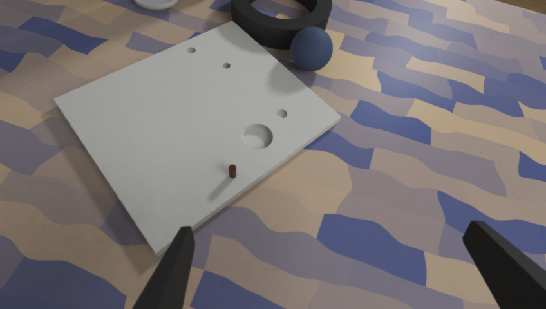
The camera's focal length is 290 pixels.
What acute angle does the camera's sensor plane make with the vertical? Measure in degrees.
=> 60°
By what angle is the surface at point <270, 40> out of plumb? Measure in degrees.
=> 0°
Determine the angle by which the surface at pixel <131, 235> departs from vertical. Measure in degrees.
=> 90°
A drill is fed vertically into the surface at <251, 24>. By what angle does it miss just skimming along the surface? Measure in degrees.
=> 0°
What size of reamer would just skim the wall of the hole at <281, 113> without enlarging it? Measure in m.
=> 0.01 meters
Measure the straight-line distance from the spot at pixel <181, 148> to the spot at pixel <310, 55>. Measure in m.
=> 0.14 meters
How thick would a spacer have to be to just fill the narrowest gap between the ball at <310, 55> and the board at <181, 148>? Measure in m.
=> 0.01 meters
